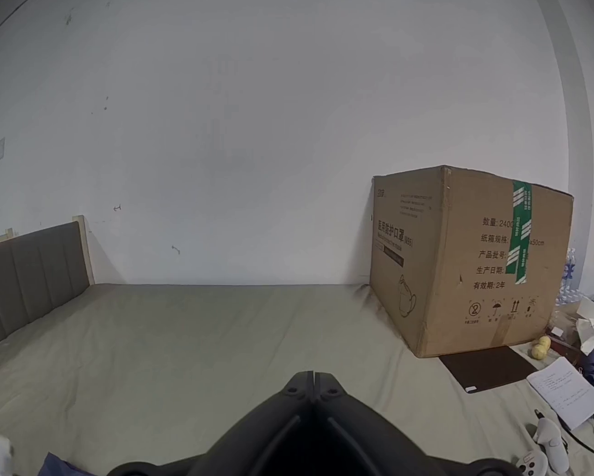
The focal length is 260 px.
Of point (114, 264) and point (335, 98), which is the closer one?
point (335, 98)

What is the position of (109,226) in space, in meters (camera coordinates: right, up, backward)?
(-0.991, 0.086, -1.153)

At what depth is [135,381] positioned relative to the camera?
483 mm

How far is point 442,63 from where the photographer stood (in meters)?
0.993

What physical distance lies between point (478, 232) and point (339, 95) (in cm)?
84.9

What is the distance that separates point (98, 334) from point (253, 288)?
2.172 feet

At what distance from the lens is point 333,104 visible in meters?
1.060

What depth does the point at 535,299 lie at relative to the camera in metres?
0.550

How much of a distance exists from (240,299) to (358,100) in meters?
0.996

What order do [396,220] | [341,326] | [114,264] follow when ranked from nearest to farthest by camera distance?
[341,326]
[396,220]
[114,264]

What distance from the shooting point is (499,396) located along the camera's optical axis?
39.0 cm

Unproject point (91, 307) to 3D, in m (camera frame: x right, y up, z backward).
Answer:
(-0.885, -0.269, -0.865)

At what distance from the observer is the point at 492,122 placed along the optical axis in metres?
1.039

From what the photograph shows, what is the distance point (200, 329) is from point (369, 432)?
80.5 cm

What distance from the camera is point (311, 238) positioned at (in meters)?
1.168

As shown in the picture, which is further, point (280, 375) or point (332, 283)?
point (332, 283)

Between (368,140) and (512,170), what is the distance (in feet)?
2.827

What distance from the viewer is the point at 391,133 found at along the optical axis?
107.8 cm

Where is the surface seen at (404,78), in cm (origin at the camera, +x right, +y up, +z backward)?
(48.9, 76.9, -102.3)

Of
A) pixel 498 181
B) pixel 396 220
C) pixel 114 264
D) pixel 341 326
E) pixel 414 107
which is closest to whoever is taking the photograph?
pixel 498 181

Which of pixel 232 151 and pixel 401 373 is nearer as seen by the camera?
pixel 401 373

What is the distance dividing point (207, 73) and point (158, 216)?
0.714 m

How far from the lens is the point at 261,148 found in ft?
3.607
